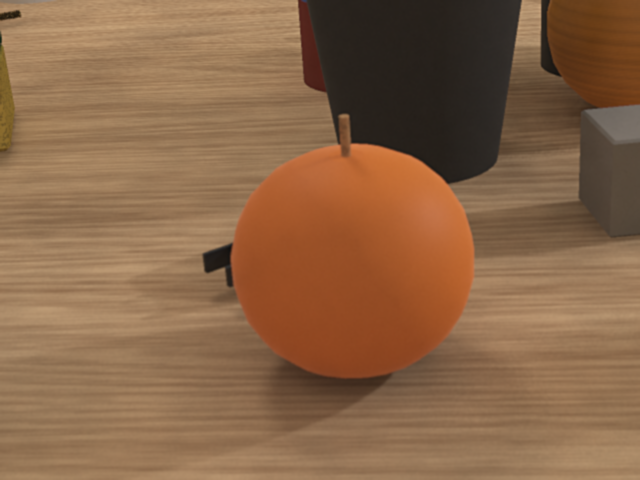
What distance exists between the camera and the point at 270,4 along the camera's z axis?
68.9 centimetres

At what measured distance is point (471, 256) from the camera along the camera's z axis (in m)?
0.282

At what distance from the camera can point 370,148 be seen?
0.286 meters

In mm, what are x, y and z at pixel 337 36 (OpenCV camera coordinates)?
(6, -70, 391)

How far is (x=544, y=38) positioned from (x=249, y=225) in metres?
0.287

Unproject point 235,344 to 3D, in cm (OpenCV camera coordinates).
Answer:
(-2.3, 2.9, 31.4)

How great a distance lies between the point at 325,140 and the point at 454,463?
0.224 metres

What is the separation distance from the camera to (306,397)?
287 millimetres

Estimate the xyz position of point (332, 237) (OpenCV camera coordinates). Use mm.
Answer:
(3, -1, 262)

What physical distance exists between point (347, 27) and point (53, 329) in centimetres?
14.2

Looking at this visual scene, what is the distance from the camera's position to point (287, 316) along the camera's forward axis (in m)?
0.269

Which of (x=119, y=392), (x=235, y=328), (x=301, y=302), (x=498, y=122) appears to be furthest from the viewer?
(x=498, y=122)

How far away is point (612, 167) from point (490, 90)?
66 millimetres

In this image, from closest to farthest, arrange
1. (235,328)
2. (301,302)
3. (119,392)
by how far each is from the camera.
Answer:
(301,302) → (119,392) → (235,328)

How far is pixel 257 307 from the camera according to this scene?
10.85 inches

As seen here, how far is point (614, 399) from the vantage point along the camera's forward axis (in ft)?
0.908

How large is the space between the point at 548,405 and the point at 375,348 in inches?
1.78

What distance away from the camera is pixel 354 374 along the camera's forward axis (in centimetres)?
28.0

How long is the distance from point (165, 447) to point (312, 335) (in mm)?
44

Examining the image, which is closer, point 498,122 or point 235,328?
point 235,328

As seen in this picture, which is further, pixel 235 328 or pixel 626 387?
pixel 235 328

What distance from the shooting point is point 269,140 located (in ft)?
1.526

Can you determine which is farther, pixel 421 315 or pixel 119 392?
pixel 119 392
